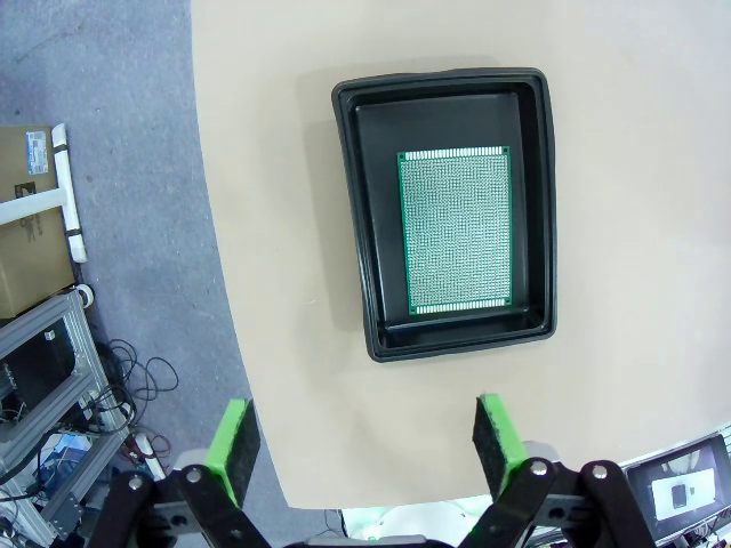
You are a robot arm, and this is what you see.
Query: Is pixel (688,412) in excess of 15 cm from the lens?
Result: Yes
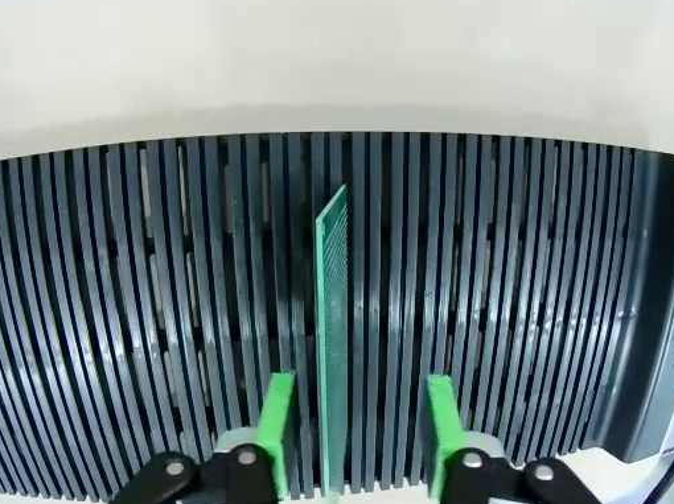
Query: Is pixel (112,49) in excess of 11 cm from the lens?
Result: Yes
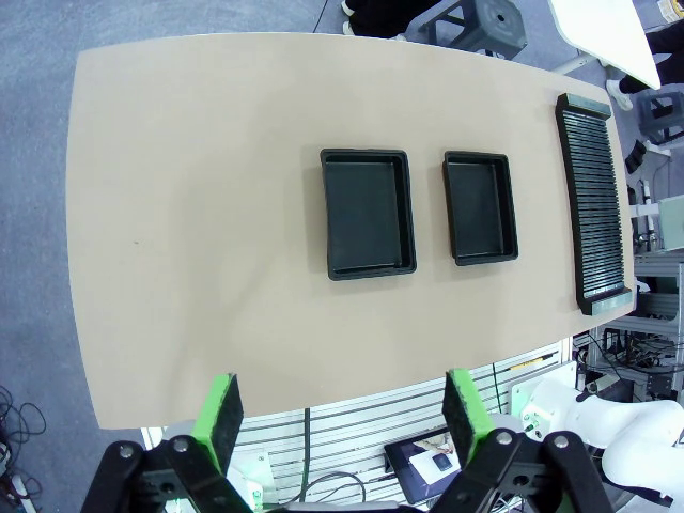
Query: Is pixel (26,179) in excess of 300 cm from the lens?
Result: No
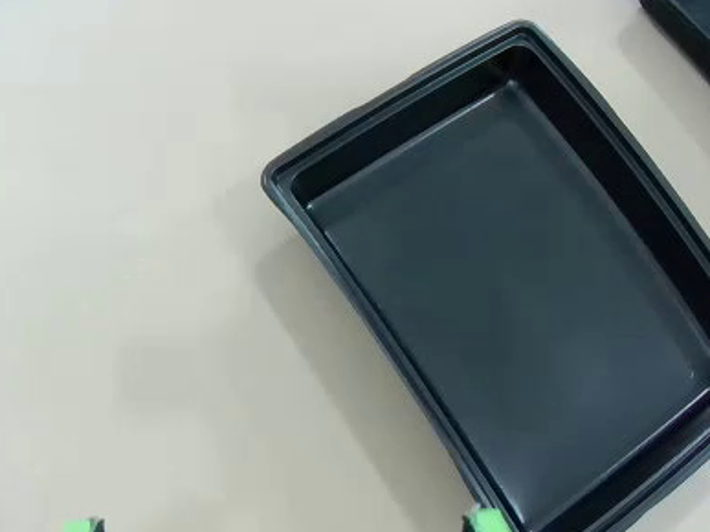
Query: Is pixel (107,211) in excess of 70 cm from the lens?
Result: No
